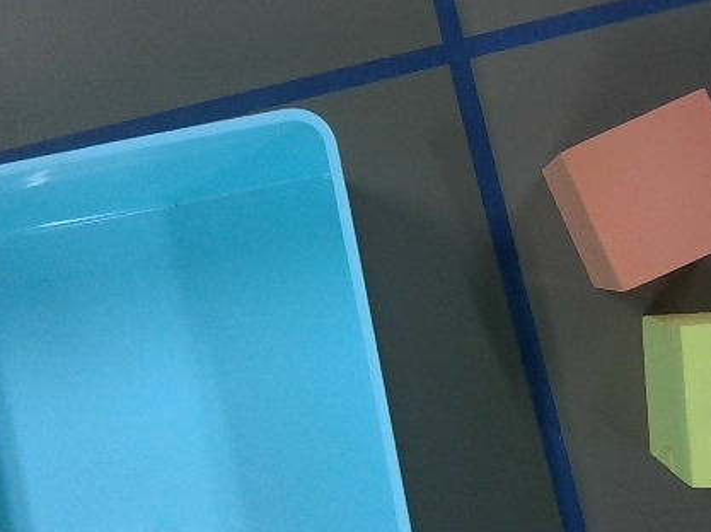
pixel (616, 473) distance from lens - 36.4 centimeters
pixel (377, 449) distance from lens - 37.4 centimeters
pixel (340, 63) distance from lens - 37.5 centimeters
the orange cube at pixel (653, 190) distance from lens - 30.5 centimeters
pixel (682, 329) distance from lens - 30.6 centimeters
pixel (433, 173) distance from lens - 37.1 centimeters
